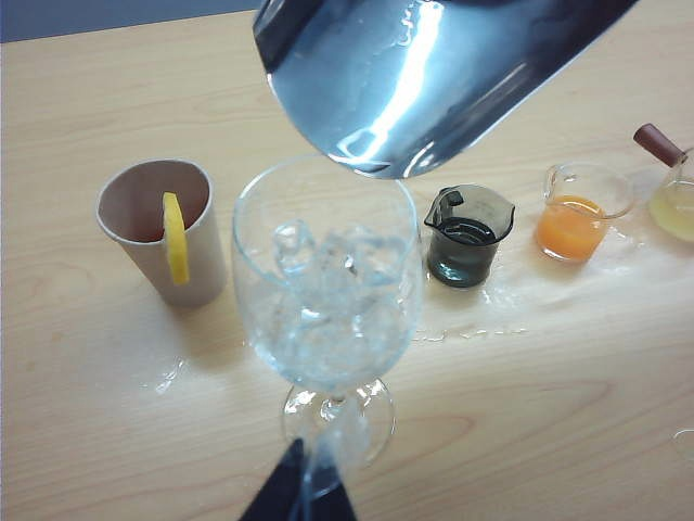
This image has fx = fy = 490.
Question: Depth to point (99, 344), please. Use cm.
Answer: Depth: 36.2 cm.

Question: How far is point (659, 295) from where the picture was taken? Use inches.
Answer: 15.3 in or so.

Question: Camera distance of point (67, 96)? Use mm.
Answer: Looks like 538 mm.

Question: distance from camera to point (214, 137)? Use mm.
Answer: Point (214, 137) sits about 499 mm away.

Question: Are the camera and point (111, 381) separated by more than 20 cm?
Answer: Yep.

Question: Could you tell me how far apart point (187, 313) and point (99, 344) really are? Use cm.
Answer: Somewhere around 6.4 cm.

